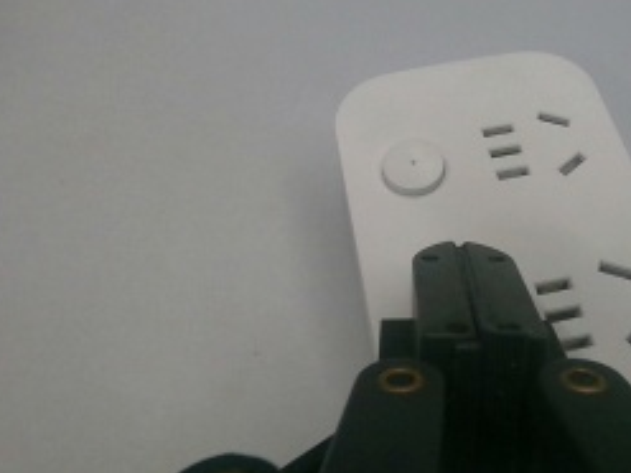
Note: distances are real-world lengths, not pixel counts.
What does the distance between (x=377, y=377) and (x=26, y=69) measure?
19.0 cm

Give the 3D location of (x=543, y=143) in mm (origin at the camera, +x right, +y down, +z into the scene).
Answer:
(54, -22, 127)

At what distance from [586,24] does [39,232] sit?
0.627 ft

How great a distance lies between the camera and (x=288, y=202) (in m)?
0.167

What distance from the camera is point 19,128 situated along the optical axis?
7.66 inches

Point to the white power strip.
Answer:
[522,207]

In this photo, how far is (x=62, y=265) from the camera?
167mm

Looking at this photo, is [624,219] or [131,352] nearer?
[624,219]

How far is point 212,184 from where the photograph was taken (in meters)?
0.174

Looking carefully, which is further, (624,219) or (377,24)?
(377,24)

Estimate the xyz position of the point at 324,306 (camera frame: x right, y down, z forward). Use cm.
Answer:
(0.3, 1.9, 14.9)

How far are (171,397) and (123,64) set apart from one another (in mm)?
120

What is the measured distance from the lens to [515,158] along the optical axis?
0.126 m

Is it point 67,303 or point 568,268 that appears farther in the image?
point 67,303

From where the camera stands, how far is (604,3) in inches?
7.52

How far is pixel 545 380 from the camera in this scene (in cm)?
6.4

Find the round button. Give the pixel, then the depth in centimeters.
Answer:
(416, 169), 12.6 centimeters

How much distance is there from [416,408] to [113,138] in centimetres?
15.5

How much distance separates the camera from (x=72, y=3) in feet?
0.732
